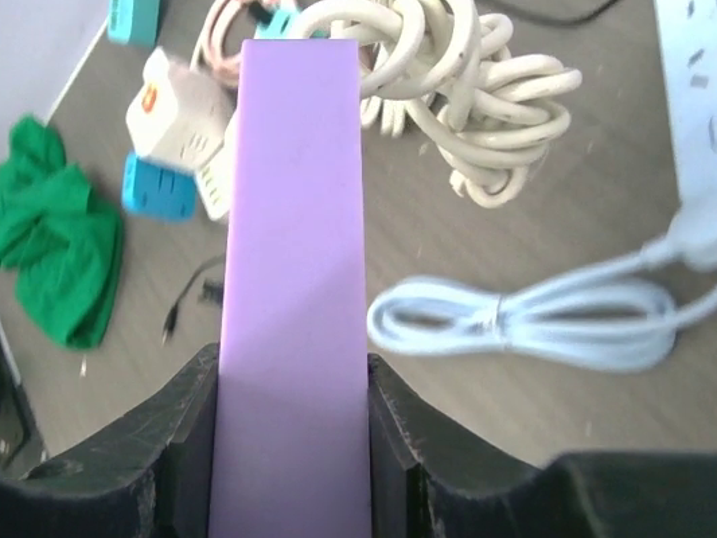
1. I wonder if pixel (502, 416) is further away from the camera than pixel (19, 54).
No
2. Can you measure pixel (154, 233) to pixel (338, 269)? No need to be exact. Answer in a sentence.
The direct distance between pixel (154, 233) and pixel (338, 269) works out to 19in.
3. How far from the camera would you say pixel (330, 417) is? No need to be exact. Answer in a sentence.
Seen from the camera, pixel (330, 417) lies at a depth of 5in.
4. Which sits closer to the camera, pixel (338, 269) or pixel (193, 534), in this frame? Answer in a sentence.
When pixel (338, 269) and pixel (193, 534) are compared by distance to the camera, the closer is pixel (193, 534).
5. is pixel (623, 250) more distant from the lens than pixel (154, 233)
No
